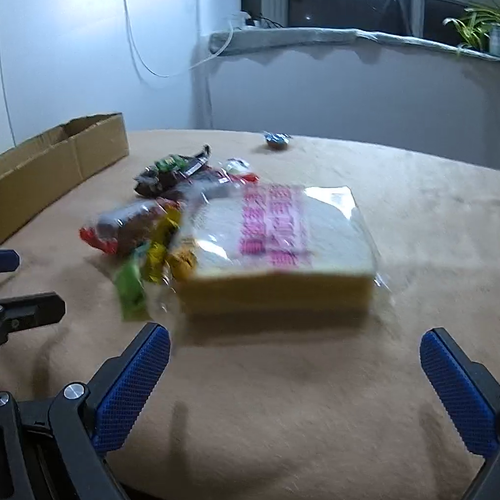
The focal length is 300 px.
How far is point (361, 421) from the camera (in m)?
0.11
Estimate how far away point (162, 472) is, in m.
0.09
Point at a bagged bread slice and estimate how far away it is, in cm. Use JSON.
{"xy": [265, 247], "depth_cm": 15.7}
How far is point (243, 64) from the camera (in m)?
0.76
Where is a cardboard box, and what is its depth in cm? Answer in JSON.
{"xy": [68, 149], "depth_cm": 27.7}
